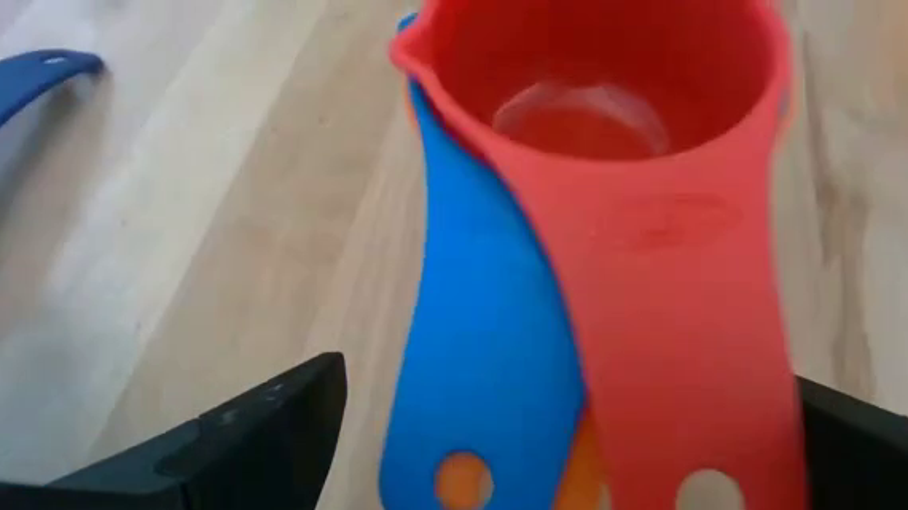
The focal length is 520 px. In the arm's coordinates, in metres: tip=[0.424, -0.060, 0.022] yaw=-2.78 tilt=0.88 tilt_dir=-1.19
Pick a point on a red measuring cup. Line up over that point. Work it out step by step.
Red measuring cup: pixel (668, 294)
Where the gripper would land: (523, 382)
Gap right in the picture ≈ 0.022 m
Gap up in the picture ≈ 0.002 m
Picture right, in the arm's axes = (cos(yaw), sin(yaw)) = (cos(-2.78), sin(-2.78)) = (-0.935, -0.354)
Picture up, in the arm's axes = (-sin(yaw), cos(yaw)) = (0.354, -0.935)
Move = gap right × picture right + gap up × picture up = 0.022 × (-0.935, -0.354) + 0.002 × (0.354, -0.935) = (-0.020, -0.010) m
New position = tip + move = (0.424, -0.060) + (-0.020, -0.010) = (0.404, -0.070) m
Length of the move = √((-0.020)² + (-0.010)²) = 0.022 m
Lined up to begin with (within 0.02 m)? 0.022 ≥ 0.02, so no
